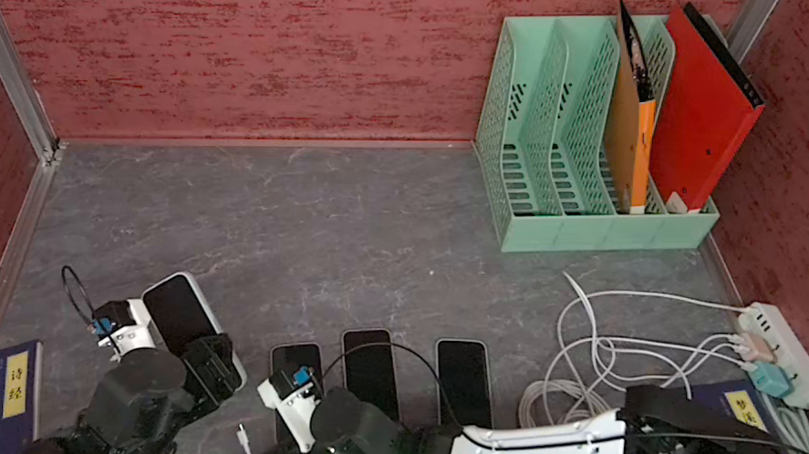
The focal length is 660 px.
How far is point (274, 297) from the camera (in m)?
1.03
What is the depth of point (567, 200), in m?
1.16
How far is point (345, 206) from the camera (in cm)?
114.5
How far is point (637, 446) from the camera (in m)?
0.49
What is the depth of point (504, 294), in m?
1.04
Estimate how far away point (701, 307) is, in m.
1.01
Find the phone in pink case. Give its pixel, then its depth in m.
(368, 366), 0.922 m
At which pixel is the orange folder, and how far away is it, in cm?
(634, 139), 91.6 cm
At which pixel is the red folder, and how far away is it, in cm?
(690, 150), 95.0 cm
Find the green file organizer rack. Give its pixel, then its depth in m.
(555, 169), 1.186 m
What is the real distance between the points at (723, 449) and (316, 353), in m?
0.56
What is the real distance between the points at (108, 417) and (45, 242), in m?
0.64
